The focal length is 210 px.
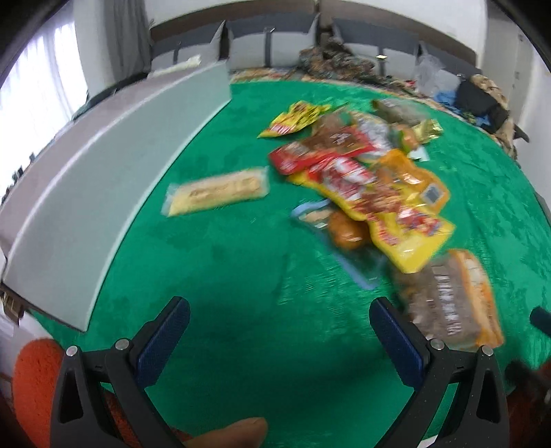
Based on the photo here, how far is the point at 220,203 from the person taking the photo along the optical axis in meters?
0.189

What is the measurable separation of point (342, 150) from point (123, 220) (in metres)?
0.238

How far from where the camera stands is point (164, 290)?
0.144 m

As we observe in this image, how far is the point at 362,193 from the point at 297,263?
0.073 meters

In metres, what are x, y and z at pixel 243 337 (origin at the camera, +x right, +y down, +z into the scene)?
(-0.022, 0.065, 0.125)

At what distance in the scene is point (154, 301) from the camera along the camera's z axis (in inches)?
5.45

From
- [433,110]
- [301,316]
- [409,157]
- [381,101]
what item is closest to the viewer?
[301,316]

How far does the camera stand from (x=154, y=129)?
0.191 meters

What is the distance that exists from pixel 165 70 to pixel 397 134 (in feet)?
4.787

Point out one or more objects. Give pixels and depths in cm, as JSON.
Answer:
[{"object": "long grey box", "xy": [114, 165], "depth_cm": 14.6}, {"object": "pale bar packet", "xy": [217, 195], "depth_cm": 18.6}]

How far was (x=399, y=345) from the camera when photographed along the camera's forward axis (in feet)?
0.229

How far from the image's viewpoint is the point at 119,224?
168mm

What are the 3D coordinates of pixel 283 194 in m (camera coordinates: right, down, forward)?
(0.005, -0.040, 0.200)

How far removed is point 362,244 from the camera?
0.149m

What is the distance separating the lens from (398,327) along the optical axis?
0.245 feet

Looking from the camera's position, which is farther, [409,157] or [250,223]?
[409,157]

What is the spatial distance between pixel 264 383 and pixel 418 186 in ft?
0.746

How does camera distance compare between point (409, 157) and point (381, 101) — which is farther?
point (381, 101)
